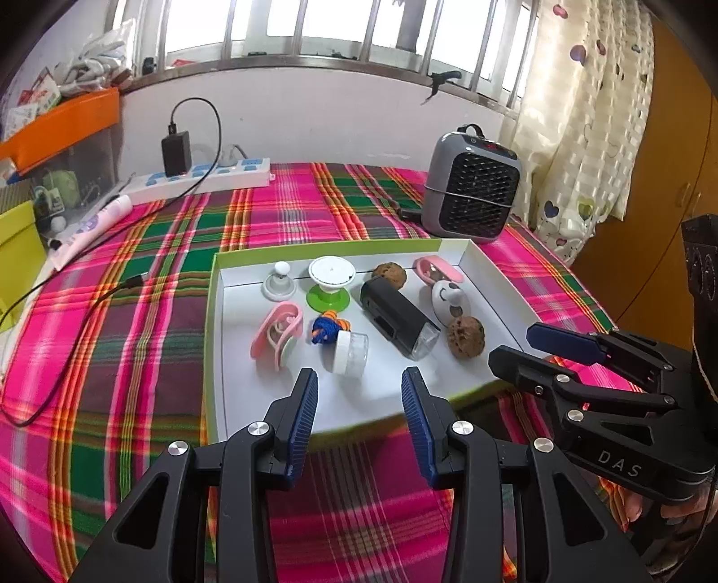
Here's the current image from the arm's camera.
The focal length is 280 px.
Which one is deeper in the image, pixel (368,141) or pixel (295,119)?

pixel (368,141)

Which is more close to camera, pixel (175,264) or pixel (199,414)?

pixel (199,414)

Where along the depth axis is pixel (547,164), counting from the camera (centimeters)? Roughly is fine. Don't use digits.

fifty-five centimetres

